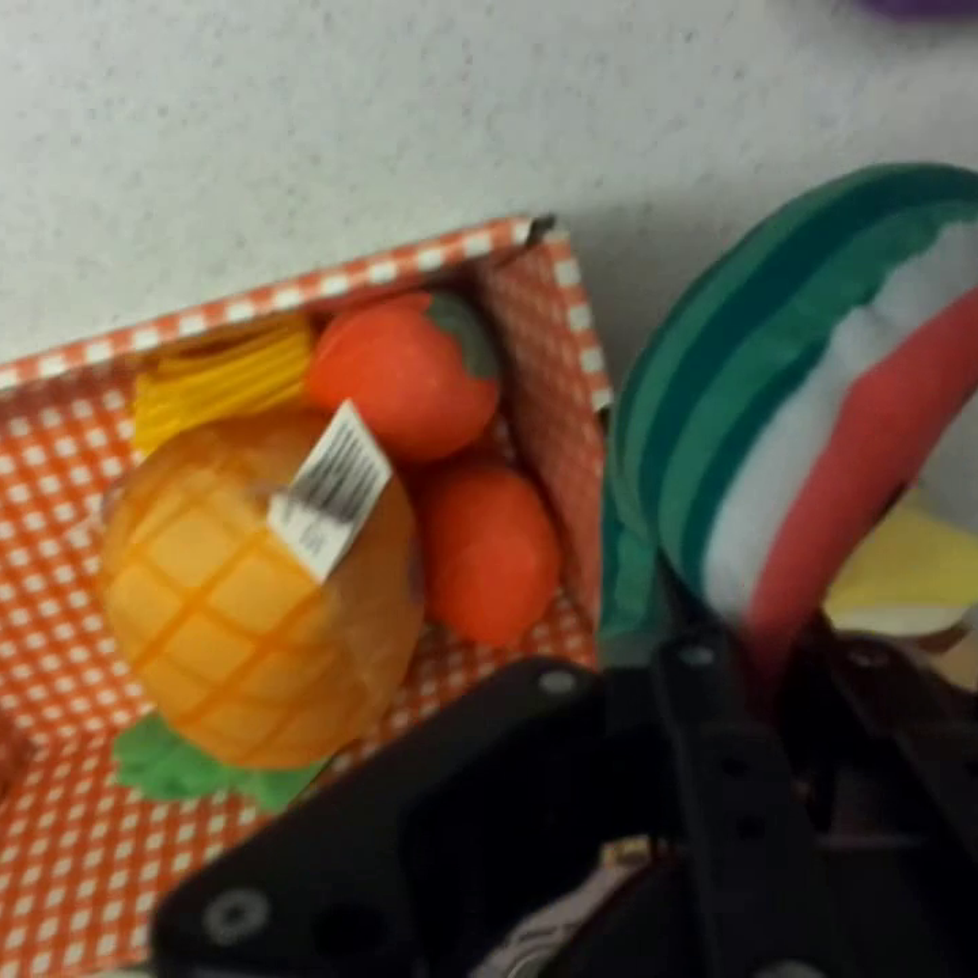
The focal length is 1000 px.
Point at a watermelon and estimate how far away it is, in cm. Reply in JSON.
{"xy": [812, 394], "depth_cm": 12.7}
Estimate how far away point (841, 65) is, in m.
0.29
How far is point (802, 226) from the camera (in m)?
0.14
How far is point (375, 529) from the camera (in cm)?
24.6
